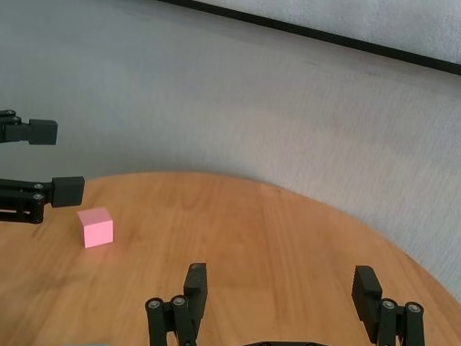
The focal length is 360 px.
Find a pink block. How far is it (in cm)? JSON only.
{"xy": [96, 221], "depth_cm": 39.0}
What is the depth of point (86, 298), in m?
0.338
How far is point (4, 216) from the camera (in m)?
0.202
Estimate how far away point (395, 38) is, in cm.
43.2
